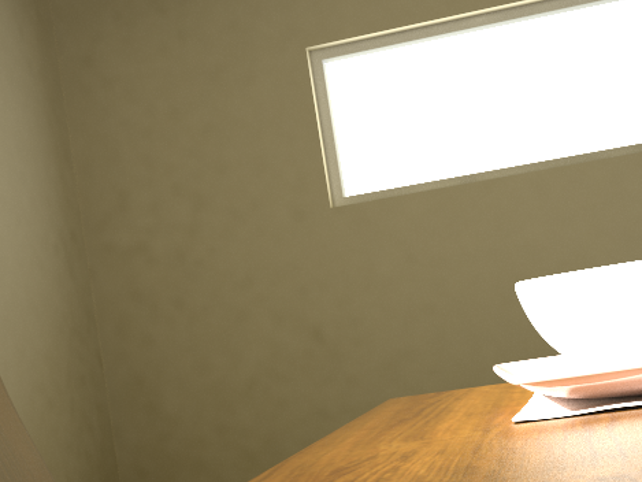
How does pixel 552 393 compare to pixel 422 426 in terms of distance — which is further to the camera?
pixel 422 426

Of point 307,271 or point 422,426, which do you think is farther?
point 307,271

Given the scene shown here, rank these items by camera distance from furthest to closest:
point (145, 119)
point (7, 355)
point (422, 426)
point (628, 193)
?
1. point (145, 119)
2. point (628, 193)
3. point (7, 355)
4. point (422, 426)

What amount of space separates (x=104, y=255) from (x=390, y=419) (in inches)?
215

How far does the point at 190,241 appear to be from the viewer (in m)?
6.44

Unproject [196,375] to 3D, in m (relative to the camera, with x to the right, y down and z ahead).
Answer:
(-0.66, 0.72, 6.40)

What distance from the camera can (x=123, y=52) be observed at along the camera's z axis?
6563mm

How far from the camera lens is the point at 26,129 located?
6034mm

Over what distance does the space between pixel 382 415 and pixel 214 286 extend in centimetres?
517

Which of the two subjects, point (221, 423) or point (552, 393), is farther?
point (221, 423)

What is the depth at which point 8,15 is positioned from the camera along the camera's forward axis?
239 inches

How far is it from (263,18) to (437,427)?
18.3 feet

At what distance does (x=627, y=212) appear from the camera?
604cm

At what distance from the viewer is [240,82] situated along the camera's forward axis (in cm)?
643

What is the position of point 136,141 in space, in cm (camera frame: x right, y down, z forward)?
(-100, -54, 652)

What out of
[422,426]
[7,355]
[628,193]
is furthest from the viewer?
[628,193]

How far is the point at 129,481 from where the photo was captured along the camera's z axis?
6.44 meters

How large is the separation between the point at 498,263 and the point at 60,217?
226 centimetres

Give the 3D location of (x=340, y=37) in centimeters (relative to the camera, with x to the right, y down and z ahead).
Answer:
(9, -104, 634)

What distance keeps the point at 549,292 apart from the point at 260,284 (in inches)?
212

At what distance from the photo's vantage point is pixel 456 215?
20.3 ft

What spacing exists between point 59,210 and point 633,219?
2.88 meters

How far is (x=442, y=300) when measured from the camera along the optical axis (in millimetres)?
6182
